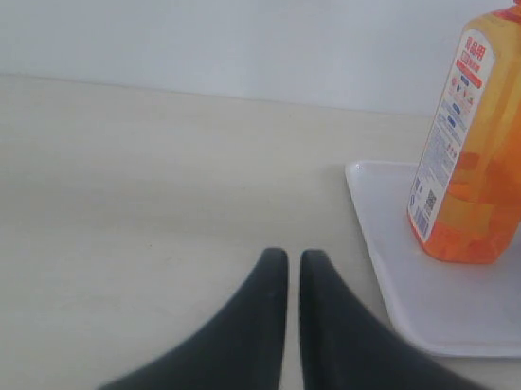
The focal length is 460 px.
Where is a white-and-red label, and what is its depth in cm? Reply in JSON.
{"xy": [475, 59], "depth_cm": 34.8}
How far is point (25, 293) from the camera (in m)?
0.33
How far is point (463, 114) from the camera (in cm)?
36.3
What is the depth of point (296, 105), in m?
0.68
